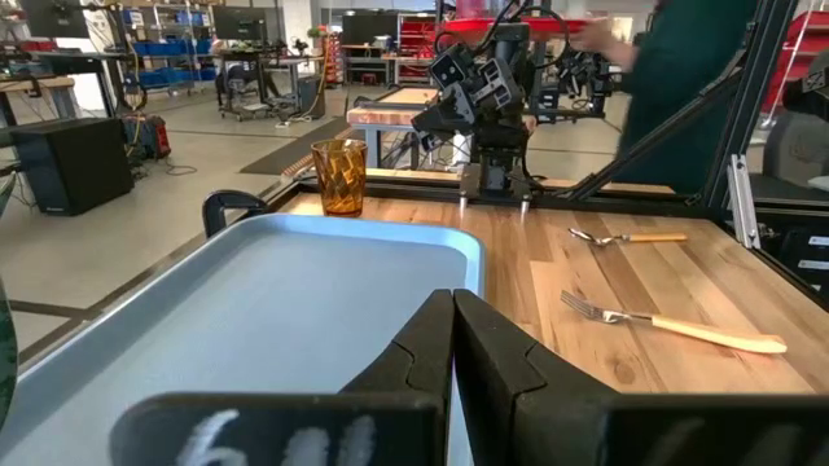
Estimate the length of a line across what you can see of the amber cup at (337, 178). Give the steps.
Actual size ≈ 7.6 cm
Endpoints: (317, 178), (364, 178)
Apparent size = 364 - 317 = 47 px
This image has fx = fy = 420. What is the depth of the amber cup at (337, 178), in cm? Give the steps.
Depth = focal length × actual size / apparent size = 420 × 7.6 / 47 = 67.9 cm
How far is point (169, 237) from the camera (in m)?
2.578
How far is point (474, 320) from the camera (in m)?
0.085
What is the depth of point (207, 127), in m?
5.297
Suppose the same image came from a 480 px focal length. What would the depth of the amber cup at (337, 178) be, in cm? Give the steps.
Depth = focal length × actual size / apparent size = 480 × 7.6 / 47 = 77.6 cm
